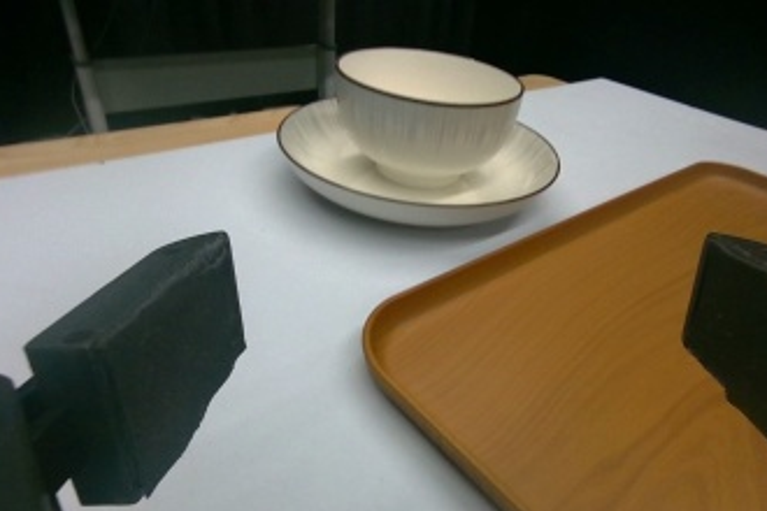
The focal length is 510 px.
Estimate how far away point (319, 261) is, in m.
0.259
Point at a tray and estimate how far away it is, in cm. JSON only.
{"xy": [531, 361], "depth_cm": 21.3}
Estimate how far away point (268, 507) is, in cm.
15.0
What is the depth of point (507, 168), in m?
0.358
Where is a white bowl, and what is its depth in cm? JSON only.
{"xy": [428, 103], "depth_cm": 26.0}
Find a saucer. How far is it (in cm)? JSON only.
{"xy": [398, 203], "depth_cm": 25.8}
